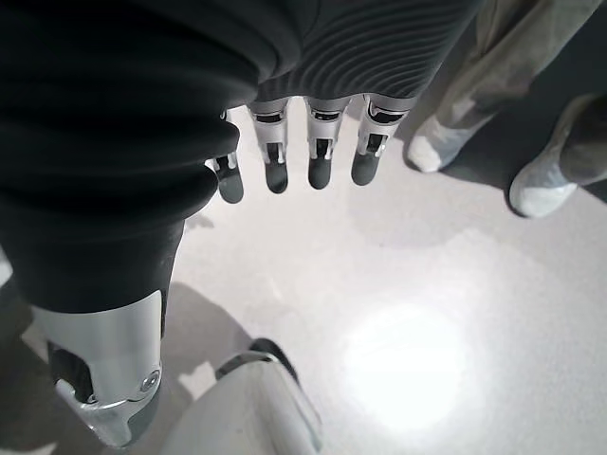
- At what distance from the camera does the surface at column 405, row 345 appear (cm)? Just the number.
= 53.4
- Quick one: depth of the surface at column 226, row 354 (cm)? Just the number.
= 54.1
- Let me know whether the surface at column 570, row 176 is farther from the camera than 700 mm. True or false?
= false
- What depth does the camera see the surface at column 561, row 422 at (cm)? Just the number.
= 49.6
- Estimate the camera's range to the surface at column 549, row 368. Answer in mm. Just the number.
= 520
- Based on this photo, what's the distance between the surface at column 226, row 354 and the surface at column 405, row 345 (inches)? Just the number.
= 13.0
